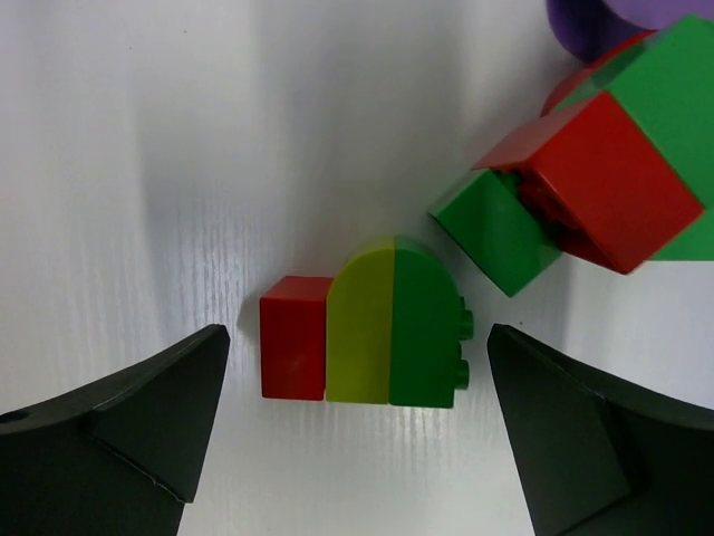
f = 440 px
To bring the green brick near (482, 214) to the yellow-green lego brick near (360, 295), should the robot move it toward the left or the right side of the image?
left
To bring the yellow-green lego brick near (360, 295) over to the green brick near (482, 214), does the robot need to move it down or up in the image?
up
